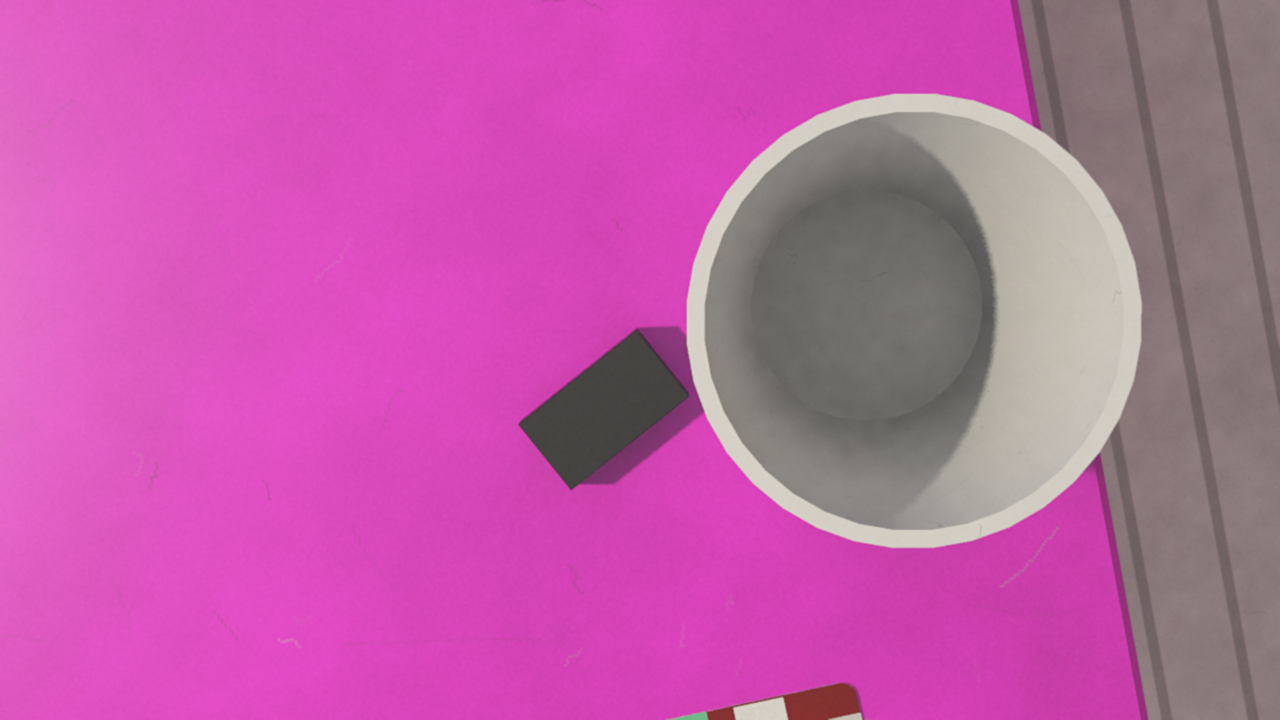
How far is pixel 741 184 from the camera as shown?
1.230 ft

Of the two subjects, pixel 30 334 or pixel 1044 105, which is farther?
pixel 1044 105

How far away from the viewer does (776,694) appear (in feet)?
1.54

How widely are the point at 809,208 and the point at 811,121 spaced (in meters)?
0.09

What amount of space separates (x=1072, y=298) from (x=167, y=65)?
7.62 inches

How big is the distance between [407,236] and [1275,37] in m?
0.75

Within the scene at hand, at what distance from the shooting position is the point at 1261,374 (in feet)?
3.65

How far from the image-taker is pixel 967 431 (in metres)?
0.43

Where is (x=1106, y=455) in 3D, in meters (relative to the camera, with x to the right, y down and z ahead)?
(0.234, 0.048, 1.114)

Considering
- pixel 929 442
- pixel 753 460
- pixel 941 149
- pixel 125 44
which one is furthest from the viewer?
pixel 125 44

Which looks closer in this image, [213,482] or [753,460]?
[753,460]

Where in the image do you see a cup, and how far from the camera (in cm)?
[913,320], 46.1 cm

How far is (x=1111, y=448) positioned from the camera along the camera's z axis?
1114 mm

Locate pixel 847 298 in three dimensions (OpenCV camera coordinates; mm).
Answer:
(43, -13, 461)

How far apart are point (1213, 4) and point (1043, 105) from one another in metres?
0.10

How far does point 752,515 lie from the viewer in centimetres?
46.8

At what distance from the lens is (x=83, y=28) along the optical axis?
0.46m

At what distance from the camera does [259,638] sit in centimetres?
47.0
